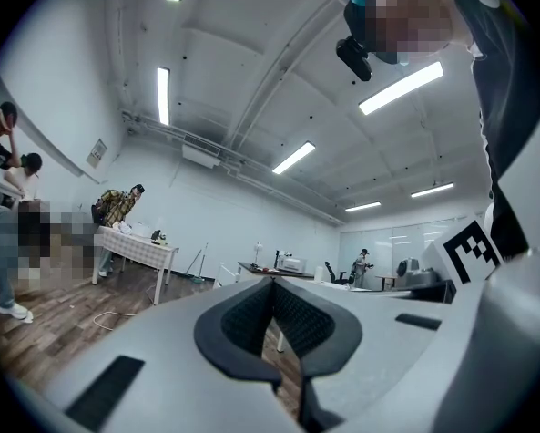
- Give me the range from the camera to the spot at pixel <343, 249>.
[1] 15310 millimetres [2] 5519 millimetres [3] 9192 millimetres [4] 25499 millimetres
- 2
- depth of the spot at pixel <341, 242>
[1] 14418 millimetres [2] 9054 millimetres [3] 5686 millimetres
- 3
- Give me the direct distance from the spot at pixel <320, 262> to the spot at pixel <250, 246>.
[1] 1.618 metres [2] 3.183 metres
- 2
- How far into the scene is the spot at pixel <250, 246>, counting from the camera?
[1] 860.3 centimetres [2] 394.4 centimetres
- 2
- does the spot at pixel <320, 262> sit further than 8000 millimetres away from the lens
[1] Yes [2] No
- 2
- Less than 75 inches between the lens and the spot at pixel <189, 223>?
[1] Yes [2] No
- 2
